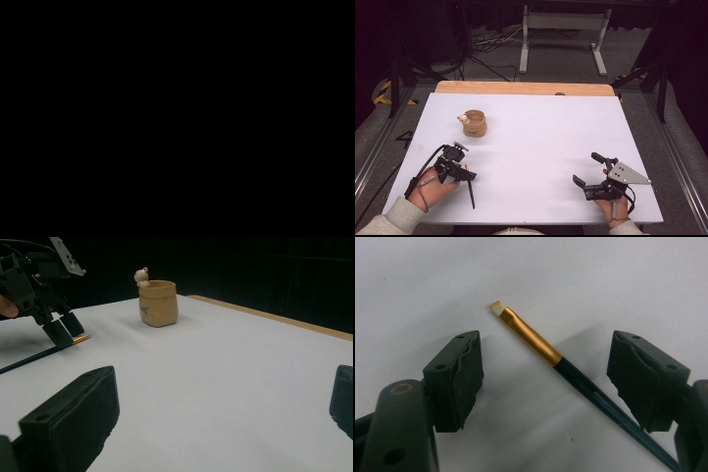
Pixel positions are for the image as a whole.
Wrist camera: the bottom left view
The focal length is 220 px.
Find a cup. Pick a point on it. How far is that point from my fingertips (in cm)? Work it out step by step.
Where the fingertips would meet: pixel (220, 370), depth ≈ 11.2 cm
Cup: pixel (158, 302), depth ≈ 41.2 cm
Forward = object depth - fingertip depth = 41.2 - 11.2 = 30.0 cm
Right of the fingertips ≈ -9.4 cm
Down from the fingertips ≈ -11.1 cm
Distance = √(forward² + right² + down²) = √(30.0² + (-9.4)² + (-11.1)²) = 33.3 cm
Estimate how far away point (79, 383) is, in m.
0.07
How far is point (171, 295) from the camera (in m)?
0.42
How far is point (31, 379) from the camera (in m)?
0.27
